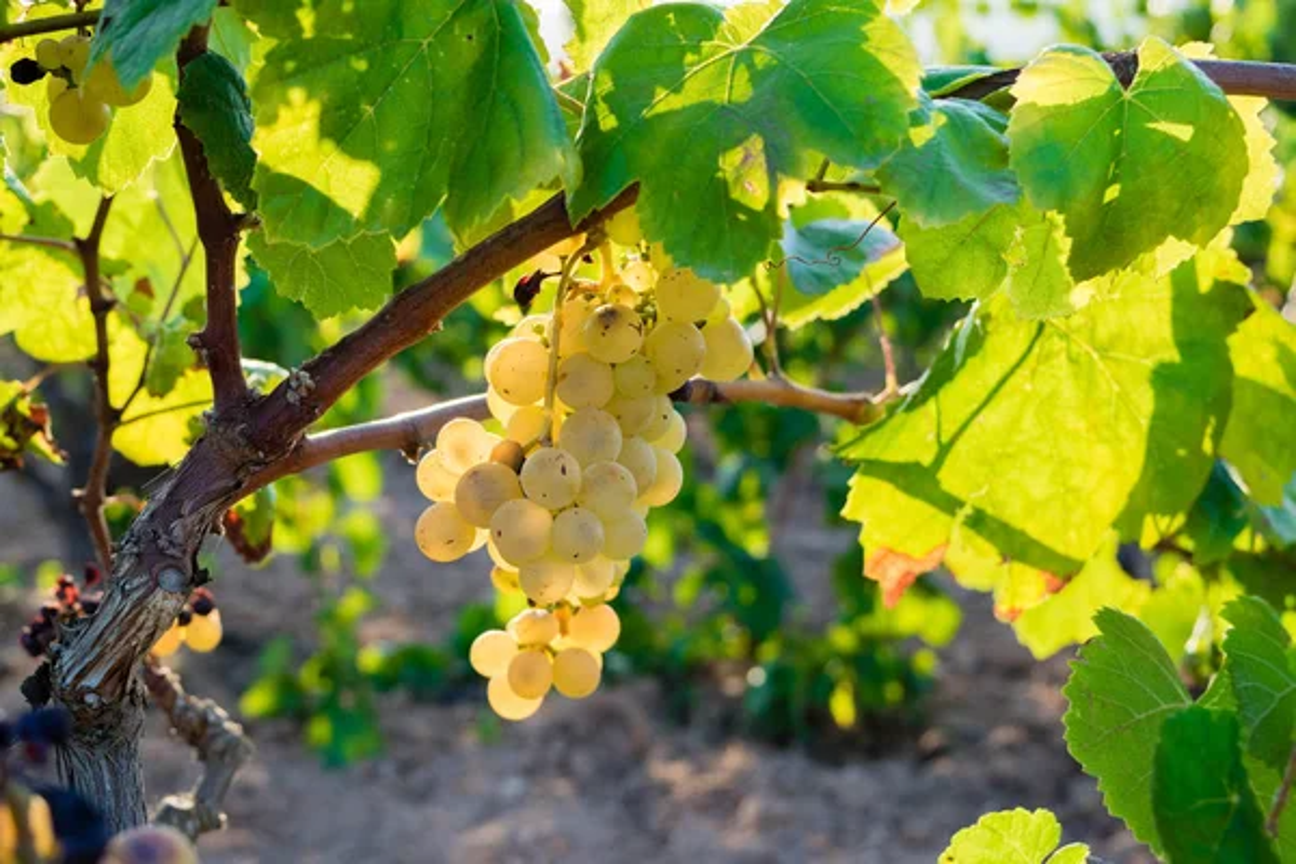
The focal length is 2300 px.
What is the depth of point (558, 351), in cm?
61.6
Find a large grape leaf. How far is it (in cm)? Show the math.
Location: (1053, 426)
Edges: (849, 517), (1234, 322)
Span in the image = √((1234 − 849)² + (517 − 322)²) = 432 px
Real span ≈ 14.8 cm
Distance = focal length × real span / span in the image = 2300 × 14.8 / 432 = 78.8 cm
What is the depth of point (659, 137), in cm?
57.0
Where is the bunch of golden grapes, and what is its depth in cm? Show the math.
Location: (575, 465)
Edges: (489, 698), (653, 266)
Span in the image = √((653 − 489)² + (698 − 266)²) = 462 px
Real span ≈ 12.4 cm
Distance = focal length × real span / span in the image = 2300 × 12.4 / 462 = 61.7 cm
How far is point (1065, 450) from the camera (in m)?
0.79
